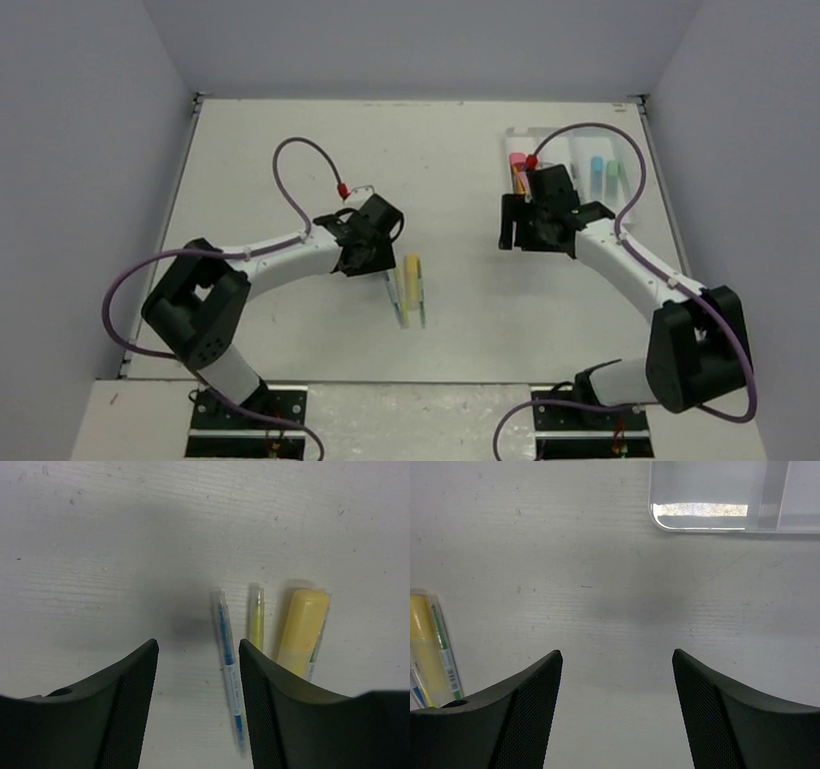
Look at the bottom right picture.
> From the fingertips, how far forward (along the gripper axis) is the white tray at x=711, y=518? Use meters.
0.09 m
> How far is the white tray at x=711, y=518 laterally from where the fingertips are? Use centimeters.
right: 7 cm
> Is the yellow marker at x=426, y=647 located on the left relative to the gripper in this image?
yes
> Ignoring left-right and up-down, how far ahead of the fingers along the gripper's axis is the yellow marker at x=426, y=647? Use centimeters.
5 cm
